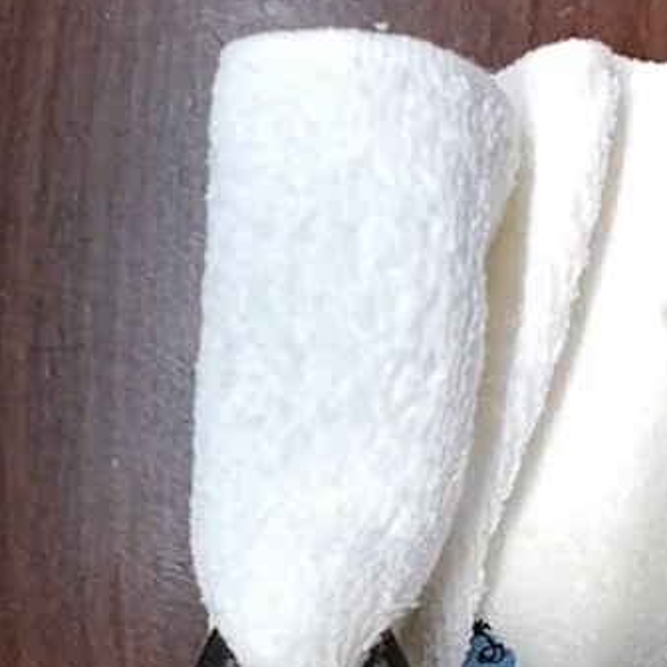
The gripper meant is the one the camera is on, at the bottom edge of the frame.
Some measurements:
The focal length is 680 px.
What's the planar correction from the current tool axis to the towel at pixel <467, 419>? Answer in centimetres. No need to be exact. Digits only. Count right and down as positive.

(2, -4)

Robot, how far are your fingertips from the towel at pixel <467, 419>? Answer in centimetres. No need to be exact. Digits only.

4

